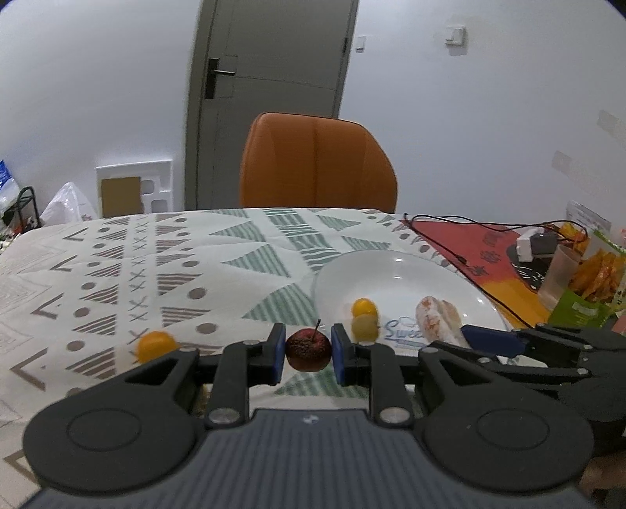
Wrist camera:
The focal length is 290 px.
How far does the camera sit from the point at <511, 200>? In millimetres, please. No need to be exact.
739 mm.
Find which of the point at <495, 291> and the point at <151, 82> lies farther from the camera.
The point at <151, 82>.
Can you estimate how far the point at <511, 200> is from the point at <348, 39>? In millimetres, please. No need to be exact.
1379 mm.
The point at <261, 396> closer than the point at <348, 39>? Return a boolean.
True
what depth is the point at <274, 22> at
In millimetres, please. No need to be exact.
1192 mm.
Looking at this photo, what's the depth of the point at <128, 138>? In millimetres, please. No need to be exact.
1248 mm.
